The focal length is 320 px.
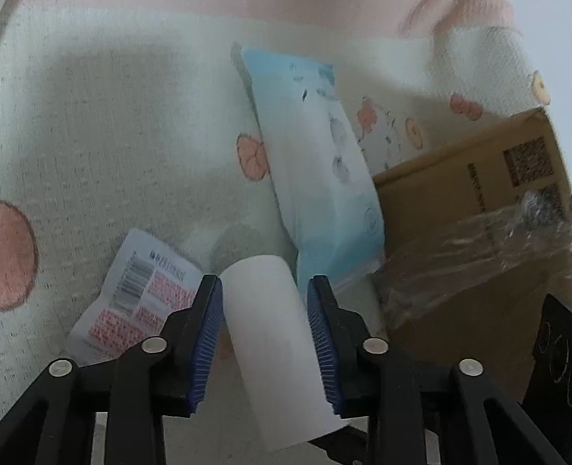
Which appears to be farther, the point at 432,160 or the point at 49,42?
the point at 432,160

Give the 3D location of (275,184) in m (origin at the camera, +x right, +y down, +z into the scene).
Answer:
(-0.007, -0.033, 0.218)

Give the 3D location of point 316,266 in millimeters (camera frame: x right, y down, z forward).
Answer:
(19, 22, 203)

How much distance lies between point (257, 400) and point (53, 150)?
0.487 ft

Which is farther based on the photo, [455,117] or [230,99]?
[455,117]

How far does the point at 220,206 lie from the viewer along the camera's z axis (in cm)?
18.9

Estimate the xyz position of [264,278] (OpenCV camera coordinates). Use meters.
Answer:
(-0.009, 0.020, 0.139)

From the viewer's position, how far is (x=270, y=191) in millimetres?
219

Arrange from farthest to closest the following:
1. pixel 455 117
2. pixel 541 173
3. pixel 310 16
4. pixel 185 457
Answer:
pixel 455 117, pixel 310 16, pixel 541 173, pixel 185 457

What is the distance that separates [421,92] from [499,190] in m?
0.343

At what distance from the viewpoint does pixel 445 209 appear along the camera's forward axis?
22.3 cm

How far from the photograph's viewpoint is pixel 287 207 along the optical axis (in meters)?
0.211

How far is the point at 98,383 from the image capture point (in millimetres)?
68

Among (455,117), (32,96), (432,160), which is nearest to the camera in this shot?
(32,96)

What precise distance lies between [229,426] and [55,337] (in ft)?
0.348

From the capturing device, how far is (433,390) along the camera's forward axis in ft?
0.231

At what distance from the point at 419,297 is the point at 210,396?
0.606 feet

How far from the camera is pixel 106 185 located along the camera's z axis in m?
0.142

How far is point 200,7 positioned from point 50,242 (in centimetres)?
20.9

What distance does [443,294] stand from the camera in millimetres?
239

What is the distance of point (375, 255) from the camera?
0.799ft

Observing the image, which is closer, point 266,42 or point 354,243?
point 354,243

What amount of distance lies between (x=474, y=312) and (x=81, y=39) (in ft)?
1.111
